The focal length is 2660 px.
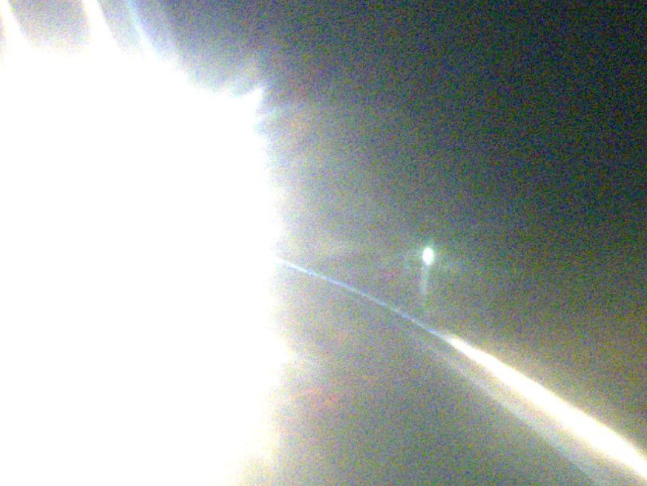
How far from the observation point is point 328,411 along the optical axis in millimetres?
19518

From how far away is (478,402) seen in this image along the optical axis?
2128 cm

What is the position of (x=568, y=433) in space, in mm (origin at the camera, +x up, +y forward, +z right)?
(-1331, 18735, 1725)

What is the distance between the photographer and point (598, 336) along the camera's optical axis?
1193 inches

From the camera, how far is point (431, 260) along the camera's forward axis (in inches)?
1784

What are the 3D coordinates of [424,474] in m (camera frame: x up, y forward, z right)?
(-1.37, 15.83, 0.60)

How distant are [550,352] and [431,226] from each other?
1858cm

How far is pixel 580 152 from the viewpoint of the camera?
54.5 meters

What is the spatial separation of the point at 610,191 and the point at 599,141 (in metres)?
0.97

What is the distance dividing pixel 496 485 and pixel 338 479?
2.99 ft

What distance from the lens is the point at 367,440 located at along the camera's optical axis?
1810 cm

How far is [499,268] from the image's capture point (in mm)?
45511

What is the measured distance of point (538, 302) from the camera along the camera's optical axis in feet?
125

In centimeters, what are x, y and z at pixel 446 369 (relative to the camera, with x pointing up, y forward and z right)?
(-122, 2574, 119)

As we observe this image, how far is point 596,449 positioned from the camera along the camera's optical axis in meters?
17.3
